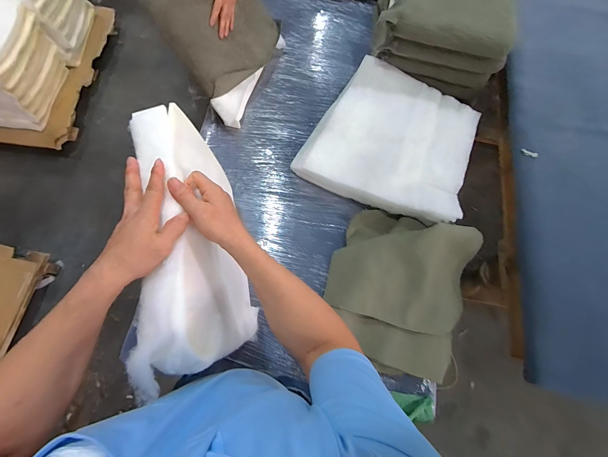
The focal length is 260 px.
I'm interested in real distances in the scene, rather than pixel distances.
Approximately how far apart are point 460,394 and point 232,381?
138.0 centimetres

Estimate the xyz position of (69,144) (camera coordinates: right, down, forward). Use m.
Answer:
(-1.415, -0.506, 1.577)

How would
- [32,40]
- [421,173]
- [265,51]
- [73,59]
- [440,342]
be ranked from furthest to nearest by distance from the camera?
[73,59] → [32,40] → [265,51] → [421,173] → [440,342]

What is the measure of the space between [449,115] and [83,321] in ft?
3.719

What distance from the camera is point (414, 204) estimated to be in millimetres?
802

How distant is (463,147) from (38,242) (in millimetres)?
2116

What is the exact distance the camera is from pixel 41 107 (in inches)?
58.20

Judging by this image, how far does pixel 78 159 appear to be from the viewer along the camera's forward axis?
1.561 m

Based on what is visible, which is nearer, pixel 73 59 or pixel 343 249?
pixel 343 249

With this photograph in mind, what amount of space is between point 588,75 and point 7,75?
2.591 meters

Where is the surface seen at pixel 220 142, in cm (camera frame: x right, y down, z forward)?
(-30.8, -31.4, 96.0)

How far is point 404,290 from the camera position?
0.744 meters

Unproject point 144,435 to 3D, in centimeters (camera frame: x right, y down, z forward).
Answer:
(-14.4, 18.7, 23.7)

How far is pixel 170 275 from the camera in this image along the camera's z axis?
0.355m

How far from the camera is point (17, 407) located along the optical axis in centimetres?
27.8

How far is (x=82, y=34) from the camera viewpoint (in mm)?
1679

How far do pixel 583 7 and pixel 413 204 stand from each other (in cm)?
128.0

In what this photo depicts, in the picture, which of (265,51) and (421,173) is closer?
(421,173)

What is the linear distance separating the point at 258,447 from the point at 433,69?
1.157 m

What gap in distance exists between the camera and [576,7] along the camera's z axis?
1.139m

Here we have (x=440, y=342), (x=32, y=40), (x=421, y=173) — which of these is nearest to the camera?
(x=440, y=342)

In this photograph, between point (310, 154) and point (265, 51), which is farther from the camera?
point (265, 51)

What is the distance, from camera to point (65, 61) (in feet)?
5.206
